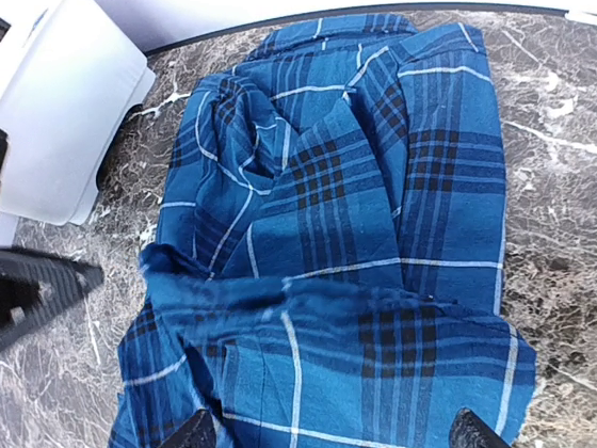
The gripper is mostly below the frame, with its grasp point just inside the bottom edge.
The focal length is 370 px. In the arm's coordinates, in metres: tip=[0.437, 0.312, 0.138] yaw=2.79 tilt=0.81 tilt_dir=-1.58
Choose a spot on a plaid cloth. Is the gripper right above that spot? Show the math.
Plaid cloth: at (353, 255)
Where the gripper would land: (388, 398)
Gap right in the picture ≈ -0.022 m
Gap up in the picture ≈ 0.080 m
Picture right, in the arm's axes = (cos(yaw), sin(yaw)) = (cos(2.79), sin(2.79)) = (-0.939, 0.344)
Picture up, in the arm's axes = (-sin(yaw), cos(yaw)) = (-0.344, -0.939)
Move = gap right * picture right + gap up * picture up = -0.022 * (-0.939, 0.344) + 0.080 * (-0.344, -0.939) = (-0.007, -0.083) m
Target = tip + move = (0.437, 0.312) + (-0.007, -0.083) = (0.430, 0.229) m
Length of the move = sqrt((-0.007)^2 + (-0.083)^2) = 0.083 m
Lined up (within 0.02 m)? 0.083 >= 0.02, so no
